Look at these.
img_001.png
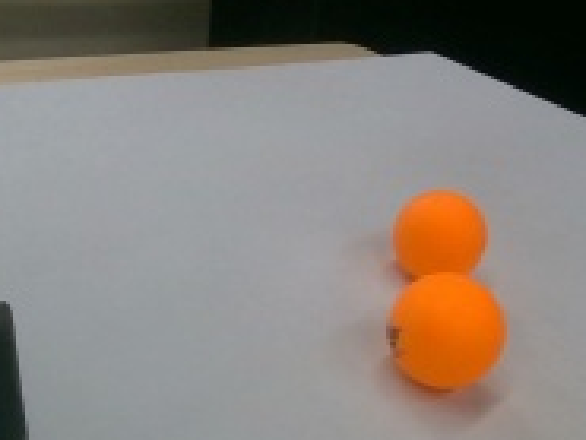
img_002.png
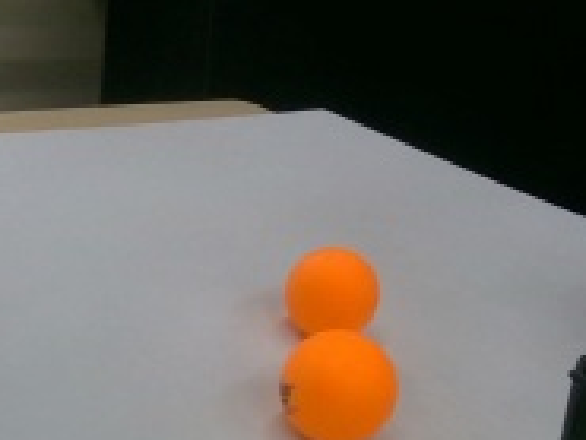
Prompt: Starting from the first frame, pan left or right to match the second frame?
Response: Right.

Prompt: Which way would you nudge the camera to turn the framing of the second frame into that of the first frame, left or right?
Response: Left.

